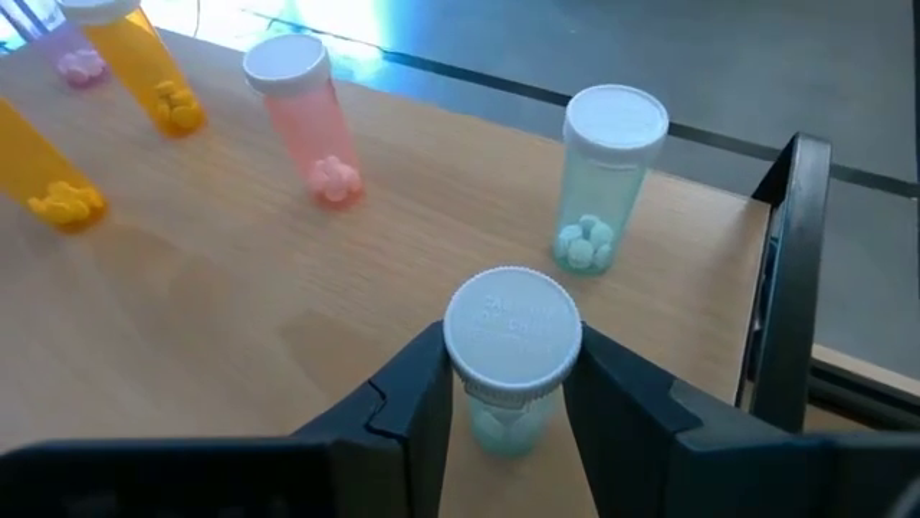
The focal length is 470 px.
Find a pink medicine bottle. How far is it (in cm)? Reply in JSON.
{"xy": [285, 64], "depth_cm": 14.0}
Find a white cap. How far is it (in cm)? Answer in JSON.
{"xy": [512, 321], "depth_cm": 9.2}
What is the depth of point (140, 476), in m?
0.035
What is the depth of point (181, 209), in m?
0.193
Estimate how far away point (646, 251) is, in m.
0.171
